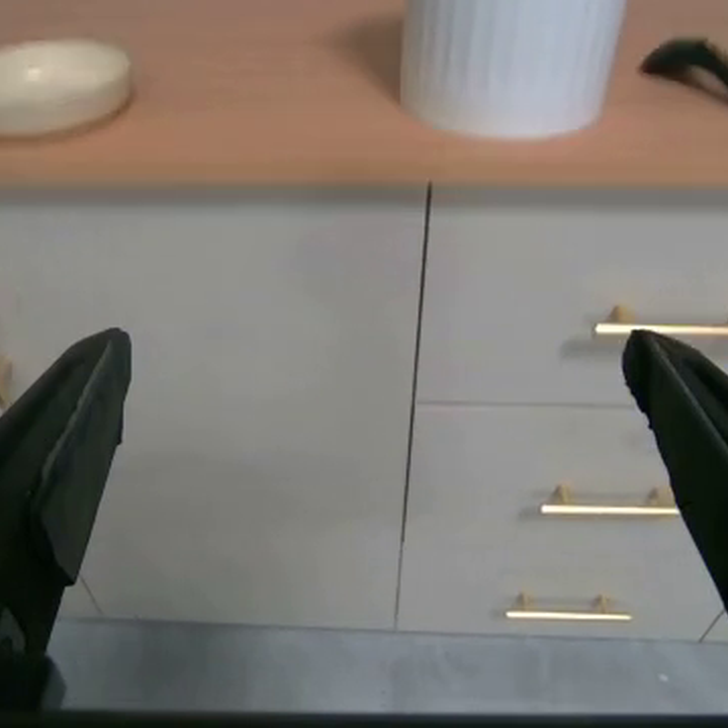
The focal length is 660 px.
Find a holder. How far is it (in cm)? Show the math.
Pixel: (514, 59)
Endpoints: (401, 69), (609, 69)
Apparent size = 609 - 401 = 208 px
Physical size ≈ 13.3 cm
Depth = focal length * physical size / apparent size = 660 * 13.3 / 208 = 42.2 cm
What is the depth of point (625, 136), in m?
0.43
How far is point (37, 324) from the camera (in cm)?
55.0
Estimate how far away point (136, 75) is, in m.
0.52
